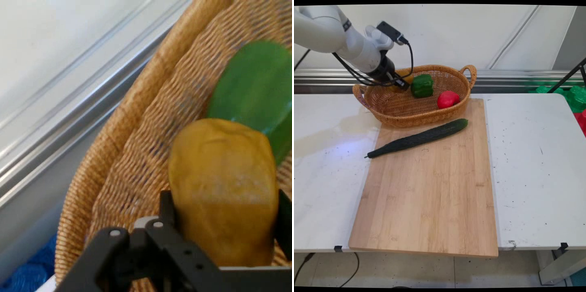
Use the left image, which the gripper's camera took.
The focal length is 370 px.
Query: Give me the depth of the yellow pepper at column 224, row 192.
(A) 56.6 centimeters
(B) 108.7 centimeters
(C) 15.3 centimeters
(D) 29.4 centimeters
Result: (C) 15.3 centimeters
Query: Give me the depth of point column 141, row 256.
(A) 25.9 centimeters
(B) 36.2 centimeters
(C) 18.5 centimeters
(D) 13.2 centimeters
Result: (D) 13.2 centimeters
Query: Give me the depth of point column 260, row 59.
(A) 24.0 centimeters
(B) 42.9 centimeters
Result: (A) 24.0 centimeters
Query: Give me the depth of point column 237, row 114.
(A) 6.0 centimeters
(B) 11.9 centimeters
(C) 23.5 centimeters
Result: (C) 23.5 centimeters
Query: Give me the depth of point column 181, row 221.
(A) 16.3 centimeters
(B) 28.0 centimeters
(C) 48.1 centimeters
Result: (A) 16.3 centimeters
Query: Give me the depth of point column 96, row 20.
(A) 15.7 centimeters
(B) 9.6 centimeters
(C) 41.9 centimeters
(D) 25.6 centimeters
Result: (C) 41.9 centimeters
